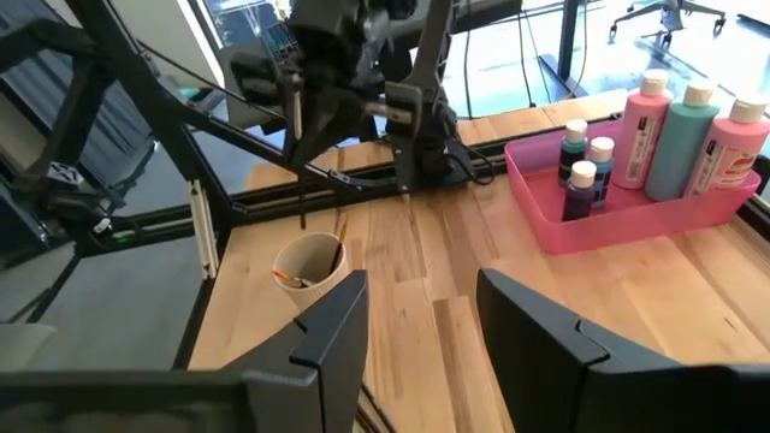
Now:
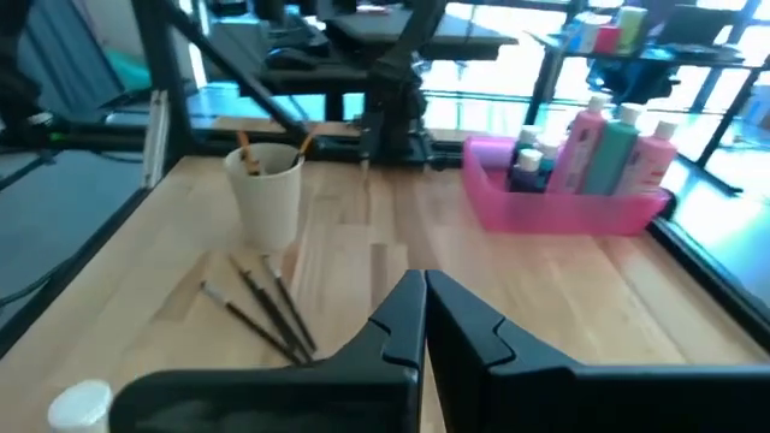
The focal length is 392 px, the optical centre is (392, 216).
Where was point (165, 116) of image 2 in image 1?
[204, 204]
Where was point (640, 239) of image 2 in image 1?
[731, 227]
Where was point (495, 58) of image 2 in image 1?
[517, 12]
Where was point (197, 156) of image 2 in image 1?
[245, 226]
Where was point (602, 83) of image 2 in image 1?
out of view
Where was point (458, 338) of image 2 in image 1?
on the gripper
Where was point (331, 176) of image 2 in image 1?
[375, 218]
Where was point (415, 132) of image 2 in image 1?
[451, 151]
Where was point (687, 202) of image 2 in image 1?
out of view
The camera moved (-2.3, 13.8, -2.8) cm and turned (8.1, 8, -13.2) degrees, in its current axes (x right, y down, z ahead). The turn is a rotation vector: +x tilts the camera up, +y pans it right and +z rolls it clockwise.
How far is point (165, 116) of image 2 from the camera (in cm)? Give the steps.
Match in image 1: (204, 204)
Lens distortion: small
Corrected for the turn = (204, 204) rotated by (-8.1, -8, 13.2) degrees = (134, 208)
Shift in y = 208 - 116 = 92 px
Pixels from centre = 208 - 216 = -8 px
Depth = (focal length · move down - pixels from centre · move ahead) / shift = (392 · 13.8 - (-8) · (-2.8)) / 92 = (5409.6 - 22.4) / 92 = 5387.2 / 92 = 58.6 cm
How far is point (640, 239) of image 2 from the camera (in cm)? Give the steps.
Match in image 1: (731, 227)
Lens distortion: small
Corrected for the turn = (731, 227) rotated by (-8.1, -8, 13.2) degrees = (636, 345)
Shift in y = 345 - 239 = 106 px
Pixels from centre = 345 - 216 = 129 px
Depth = (focal length · move down - pixels from centre · move ahead) / shift = (392 · 13.8 - 129 · (-2.8)) / 106 = (5409.6 - (-361.2)) / 106 = 5770.8 / 106 = 54.4 cm
